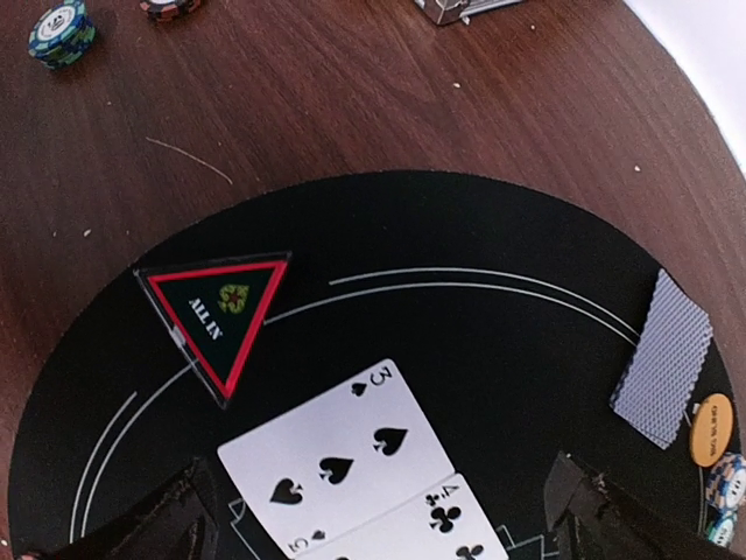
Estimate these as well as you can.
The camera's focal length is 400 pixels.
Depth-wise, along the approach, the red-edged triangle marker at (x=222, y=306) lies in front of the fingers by 0.072 meters.
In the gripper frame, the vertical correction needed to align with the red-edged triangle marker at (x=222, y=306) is 0.015 meters up.
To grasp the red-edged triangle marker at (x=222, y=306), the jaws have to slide left.
